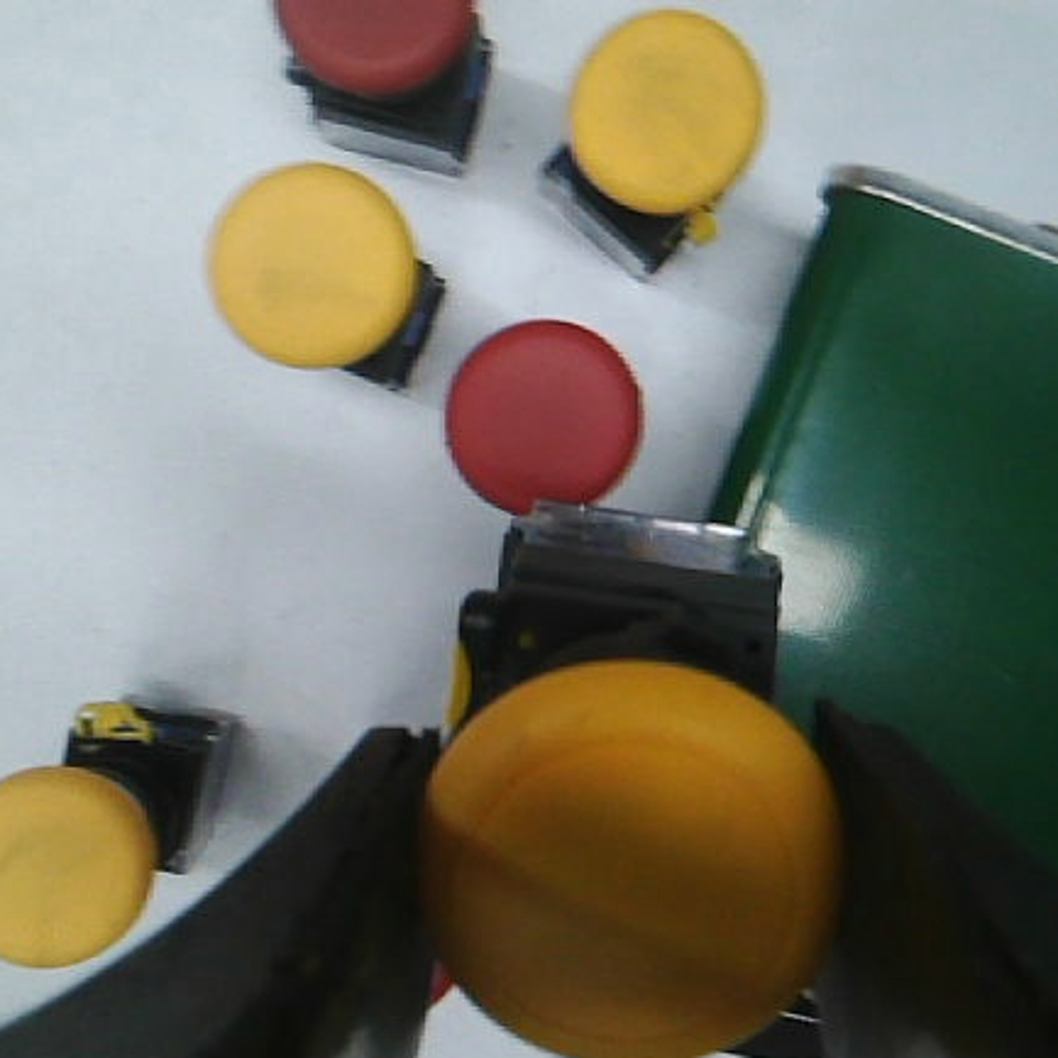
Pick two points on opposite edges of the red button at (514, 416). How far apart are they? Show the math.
Real size ≈ 3.6 cm
Edges: (448, 416), (638, 416)
Size in the image = 638 − 448 = 190 px
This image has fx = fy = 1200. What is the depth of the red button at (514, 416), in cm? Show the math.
Depth = focal length × real size ÷ size in the image = 1200 × 3.6 ÷ 190 = 22.7 cm
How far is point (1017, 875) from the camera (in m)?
0.089
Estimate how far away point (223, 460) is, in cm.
29.9
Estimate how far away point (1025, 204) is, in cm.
30.9
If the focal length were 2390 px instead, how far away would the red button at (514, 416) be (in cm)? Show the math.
Depth = focal length × real size ÷ size in the image = 2390 × 3.6 ÷ 190 = 45.3 cm
